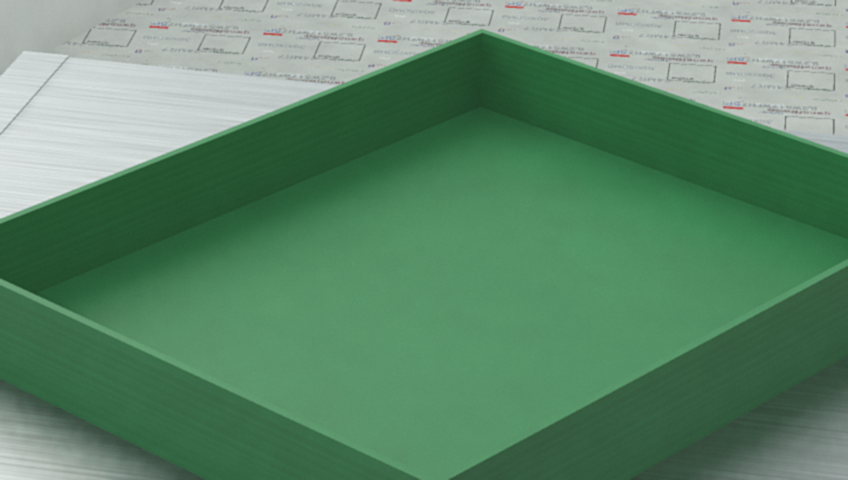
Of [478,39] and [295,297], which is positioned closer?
[295,297]

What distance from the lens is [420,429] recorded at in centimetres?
78.8

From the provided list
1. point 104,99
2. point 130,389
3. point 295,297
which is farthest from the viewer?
point 104,99

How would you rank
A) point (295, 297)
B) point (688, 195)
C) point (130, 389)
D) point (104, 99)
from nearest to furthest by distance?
point (130, 389) < point (295, 297) < point (688, 195) < point (104, 99)

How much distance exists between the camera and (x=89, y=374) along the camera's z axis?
0.79 metres

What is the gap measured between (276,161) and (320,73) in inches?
150.64

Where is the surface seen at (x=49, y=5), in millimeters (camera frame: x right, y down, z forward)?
(-567, -355, 4766)

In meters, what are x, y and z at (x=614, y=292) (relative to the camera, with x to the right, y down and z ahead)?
(0.052, 0.014, 0.860)

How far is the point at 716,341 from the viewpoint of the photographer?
0.78m

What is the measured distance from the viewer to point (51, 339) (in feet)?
2.61

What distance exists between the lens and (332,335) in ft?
2.74

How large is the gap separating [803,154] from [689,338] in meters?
0.09

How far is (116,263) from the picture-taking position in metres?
0.87

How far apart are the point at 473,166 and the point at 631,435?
0.18 m

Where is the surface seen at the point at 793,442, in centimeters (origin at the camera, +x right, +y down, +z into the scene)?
(9.3, 5.1, 79.2)

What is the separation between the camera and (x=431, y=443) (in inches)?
30.77

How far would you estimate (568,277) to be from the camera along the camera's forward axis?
868mm

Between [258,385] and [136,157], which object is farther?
[136,157]

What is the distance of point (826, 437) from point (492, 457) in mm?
109

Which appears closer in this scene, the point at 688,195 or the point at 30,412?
the point at 30,412

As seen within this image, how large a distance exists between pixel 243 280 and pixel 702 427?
5.67 inches

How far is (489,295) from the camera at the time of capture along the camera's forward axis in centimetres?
85.7

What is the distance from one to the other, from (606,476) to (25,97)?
0.29 meters
